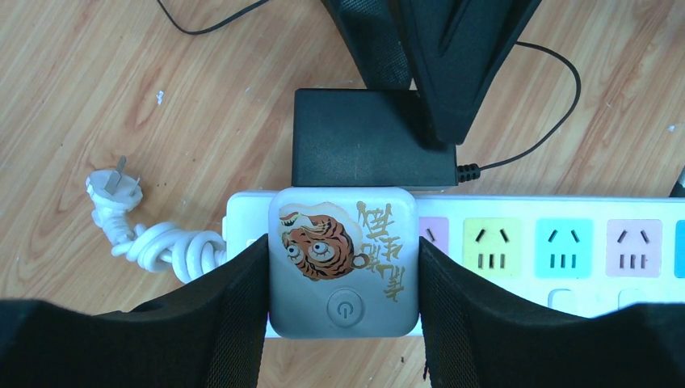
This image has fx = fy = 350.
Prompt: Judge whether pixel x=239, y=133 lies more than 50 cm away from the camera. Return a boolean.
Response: false

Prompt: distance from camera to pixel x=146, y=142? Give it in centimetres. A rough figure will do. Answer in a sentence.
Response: The distance from the camera to pixel x=146, y=142 is 26 cm.

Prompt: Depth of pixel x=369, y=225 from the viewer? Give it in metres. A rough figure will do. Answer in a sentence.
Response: In this image, the depth of pixel x=369, y=225 is roughly 0.13 m.

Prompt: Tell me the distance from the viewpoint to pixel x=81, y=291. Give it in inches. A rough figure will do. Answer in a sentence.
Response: The camera is separated from pixel x=81, y=291 by 10 in.

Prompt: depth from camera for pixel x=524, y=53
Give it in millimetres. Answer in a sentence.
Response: From where the picture was taken, pixel x=524, y=53 is about 250 mm away.

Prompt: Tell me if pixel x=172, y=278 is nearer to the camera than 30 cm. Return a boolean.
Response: true

